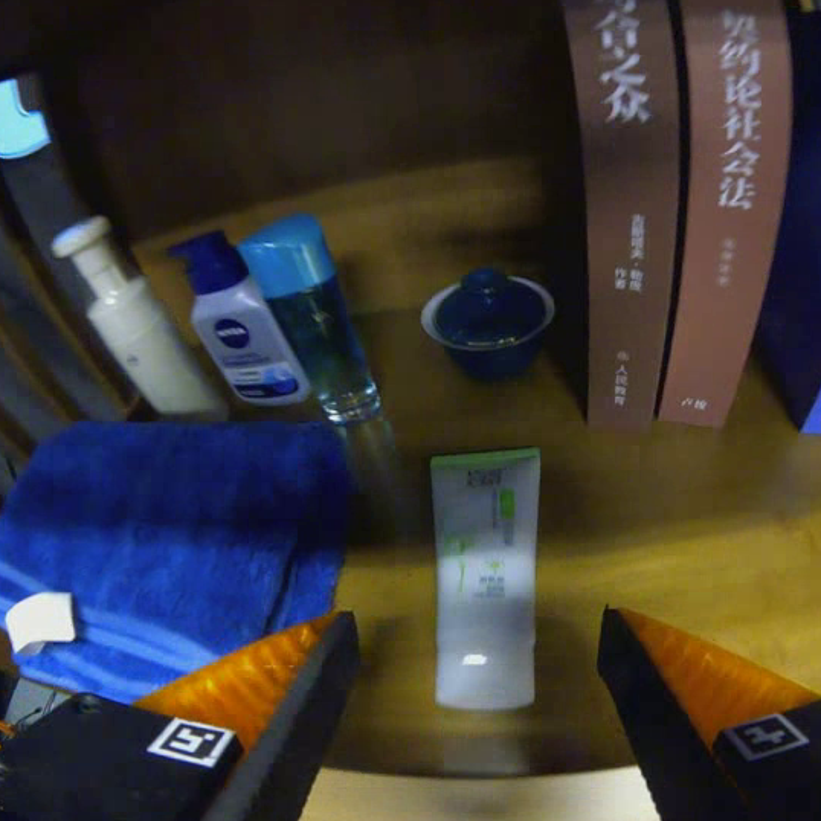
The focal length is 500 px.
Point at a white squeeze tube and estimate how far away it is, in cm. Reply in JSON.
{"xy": [486, 574], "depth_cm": 20.5}
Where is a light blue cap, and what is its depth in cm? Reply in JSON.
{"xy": [289, 255], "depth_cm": 20.0}
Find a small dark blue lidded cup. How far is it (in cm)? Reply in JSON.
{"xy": [489, 322], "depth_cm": 26.7}
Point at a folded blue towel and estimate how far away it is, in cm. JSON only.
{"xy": [164, 547], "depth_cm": 16.7}
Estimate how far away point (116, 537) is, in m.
0.171
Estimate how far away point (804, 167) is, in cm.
17.5
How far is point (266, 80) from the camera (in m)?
0.218
